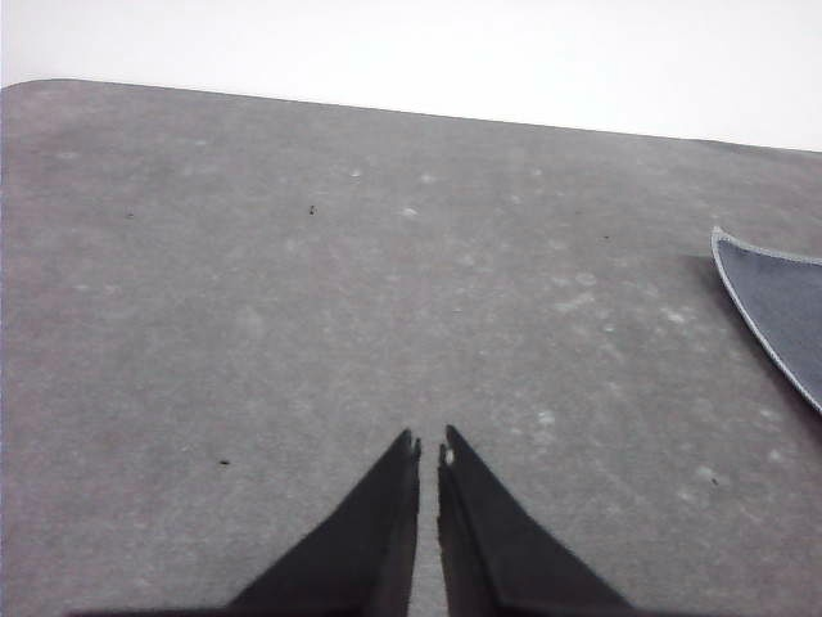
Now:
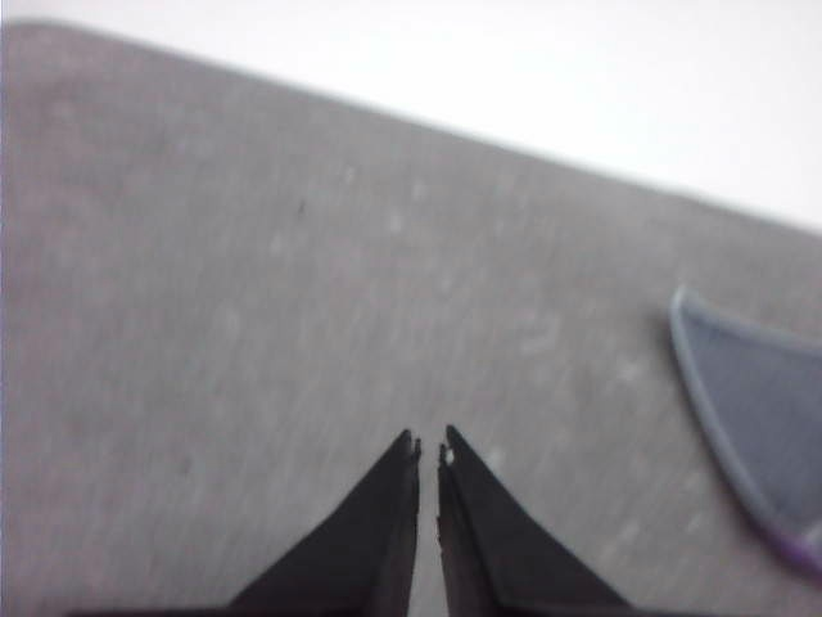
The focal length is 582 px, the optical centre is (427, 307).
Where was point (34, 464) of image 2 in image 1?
[67, 482]
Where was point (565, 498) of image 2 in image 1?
[628, 447]
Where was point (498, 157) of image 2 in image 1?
[505, 134]
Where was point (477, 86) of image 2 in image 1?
[471, 68]
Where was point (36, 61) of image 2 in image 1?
[39, 117]
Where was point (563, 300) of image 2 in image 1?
[593, 256]
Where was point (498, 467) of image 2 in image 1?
[551, 426]
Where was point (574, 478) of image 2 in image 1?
[635, 427]
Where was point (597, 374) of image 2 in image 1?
[643, 322]
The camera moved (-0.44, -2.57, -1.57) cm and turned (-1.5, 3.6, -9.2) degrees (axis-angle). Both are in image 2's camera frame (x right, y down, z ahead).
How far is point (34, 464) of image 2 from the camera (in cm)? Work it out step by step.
Same point in image 1: (67, 482)
Lens distortion: small
Corrected for the turn = (67, 482) rotated by (1.5, -3.6, 9.2) degrees = (-7, 408)
Parallax in y = 408 - 464 = -56 px
Pixels from centre = 408 - 307 = 101 px
Depth = (focal length * move down - pixels from centre * move ahead) / parallax = (582 * (-2.57) - 101 * (-1.57)) / (-56) = (-1495.74 - (-158.57)) / (-56) = -1337.17 / (-56) = 23.9 cm
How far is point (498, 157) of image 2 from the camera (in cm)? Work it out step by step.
Same point in image 1: (505, 134)
Lens distortion: small
Corrected for the turn = (505, 134) rotated by (1.5, -3.6, 9.2) degrees = (496, 131)
Parallax in y = 131 - 157 = -26 px
Pixels from centre = 131 - 307 = -176 px
Depth = (focal length * move down - pixels from centre * move ahead) / parallax = (582 * (-2.57) - (-176) * (-1.57)) / (-26) = (-1495.74 - 276.32) / (-26) = -1772.06 / (-26) = 68.2 cm
